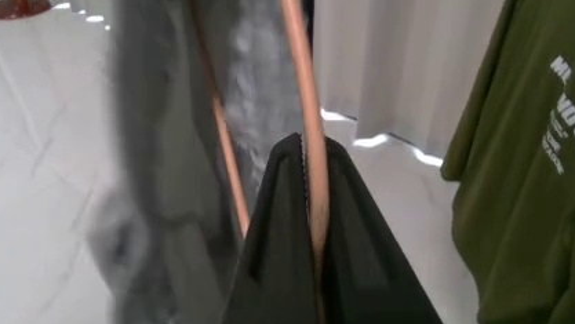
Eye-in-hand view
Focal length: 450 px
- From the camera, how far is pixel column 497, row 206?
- About 65 cm.
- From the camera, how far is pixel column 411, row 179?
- About 153 cm.
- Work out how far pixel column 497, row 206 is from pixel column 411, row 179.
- About 89 cm.
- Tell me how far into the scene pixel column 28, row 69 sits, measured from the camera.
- About 214 cm.
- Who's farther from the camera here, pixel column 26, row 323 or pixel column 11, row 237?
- Pixel column 11, row 237.
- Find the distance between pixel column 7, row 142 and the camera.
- About 170 cm.
